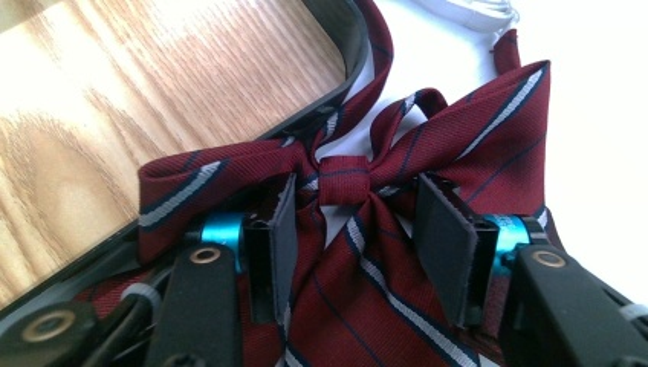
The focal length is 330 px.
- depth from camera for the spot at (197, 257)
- 6.4 centimeters.
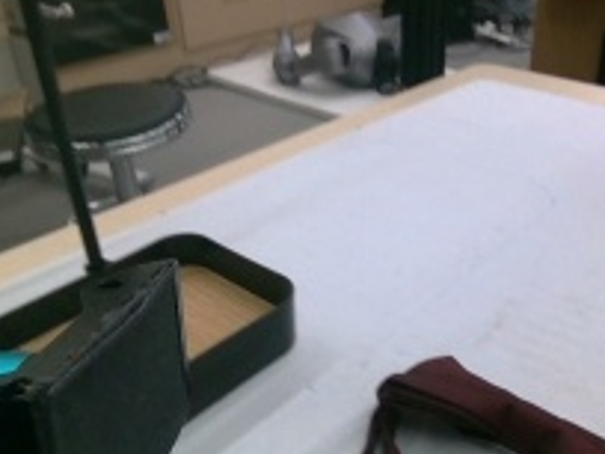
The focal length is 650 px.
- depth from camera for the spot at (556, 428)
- 23.4 centimeters.
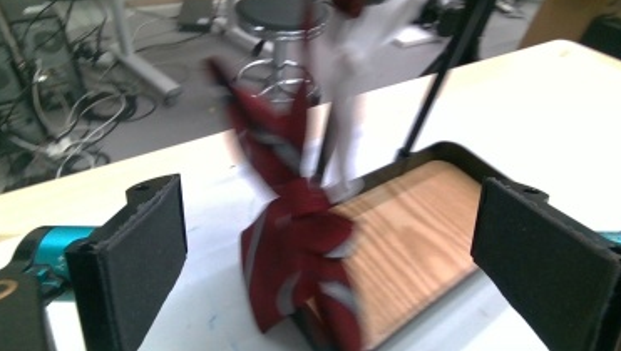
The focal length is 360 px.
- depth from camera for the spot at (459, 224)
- 27.7 centimeters.
